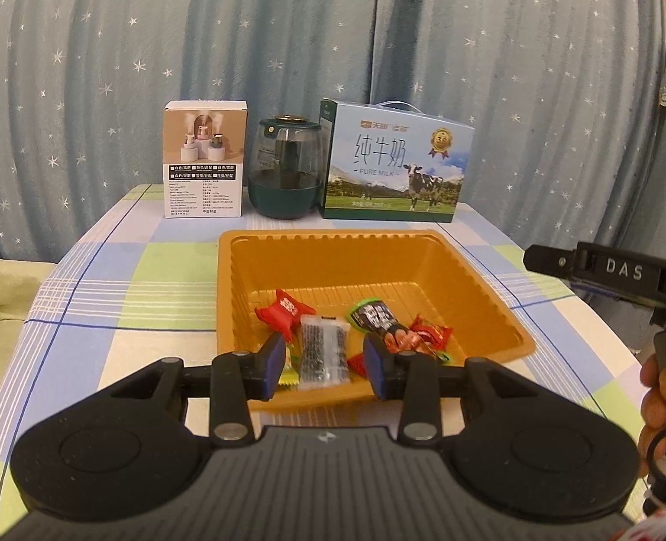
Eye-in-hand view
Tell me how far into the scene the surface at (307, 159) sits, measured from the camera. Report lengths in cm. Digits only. 50.7
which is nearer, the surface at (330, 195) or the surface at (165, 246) surface at (165, 246)
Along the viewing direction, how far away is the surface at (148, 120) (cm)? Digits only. 57.9
